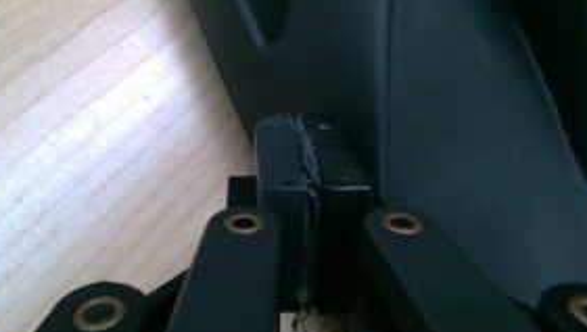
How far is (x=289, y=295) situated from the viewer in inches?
3.30

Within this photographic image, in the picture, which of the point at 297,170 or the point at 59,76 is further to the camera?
the point at 59,76

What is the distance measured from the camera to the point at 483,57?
0.171 m

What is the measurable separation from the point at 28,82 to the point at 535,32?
17.8cm

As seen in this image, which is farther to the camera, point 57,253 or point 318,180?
point 57,253

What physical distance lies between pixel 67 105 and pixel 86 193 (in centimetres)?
2.5

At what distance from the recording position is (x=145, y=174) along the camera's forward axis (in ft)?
0.388

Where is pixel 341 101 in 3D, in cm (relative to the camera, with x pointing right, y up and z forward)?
(1.0, 1.4, 9.7)

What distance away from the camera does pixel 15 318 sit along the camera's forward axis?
0.099 m

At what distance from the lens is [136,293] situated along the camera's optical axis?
0.201 feet

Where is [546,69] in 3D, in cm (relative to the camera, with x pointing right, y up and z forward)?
(9.6, 3.7, 18.1)

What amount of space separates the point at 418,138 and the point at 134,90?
0.285 ft

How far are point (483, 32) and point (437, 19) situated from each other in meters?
0.020

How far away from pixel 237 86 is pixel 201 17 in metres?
0.027

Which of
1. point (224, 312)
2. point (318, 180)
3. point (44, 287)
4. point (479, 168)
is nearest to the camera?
point (224, 312)

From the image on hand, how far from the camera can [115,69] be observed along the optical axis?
12.2cm

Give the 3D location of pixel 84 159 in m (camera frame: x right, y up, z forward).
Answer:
(-0.055, 0.002, 0.113)

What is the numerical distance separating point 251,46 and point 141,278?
0.064 m

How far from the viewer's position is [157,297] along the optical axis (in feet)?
0.221

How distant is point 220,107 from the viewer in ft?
0.431

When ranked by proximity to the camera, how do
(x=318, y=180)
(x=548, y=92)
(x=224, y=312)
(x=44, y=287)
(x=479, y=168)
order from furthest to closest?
1. (x=548, y=92)
2. (x=479, y=168)
3. (x=44, y=287)
4. (x=318, y=180)
5. (x=224, y=312)

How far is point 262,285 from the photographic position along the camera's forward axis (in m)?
0.062

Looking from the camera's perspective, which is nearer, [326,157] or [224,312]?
[224,312]
